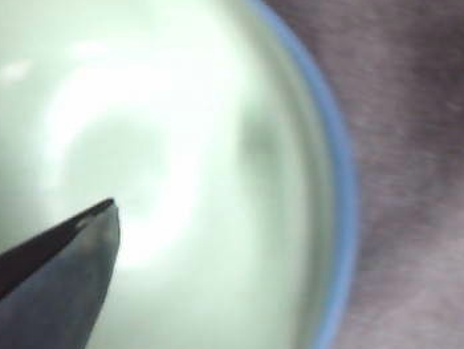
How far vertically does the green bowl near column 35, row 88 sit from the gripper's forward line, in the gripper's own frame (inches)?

Offset is 0.3 inches up.

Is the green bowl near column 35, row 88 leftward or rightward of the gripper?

Should be left.

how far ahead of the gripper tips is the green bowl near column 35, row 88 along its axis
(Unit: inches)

About 2.3 inches.

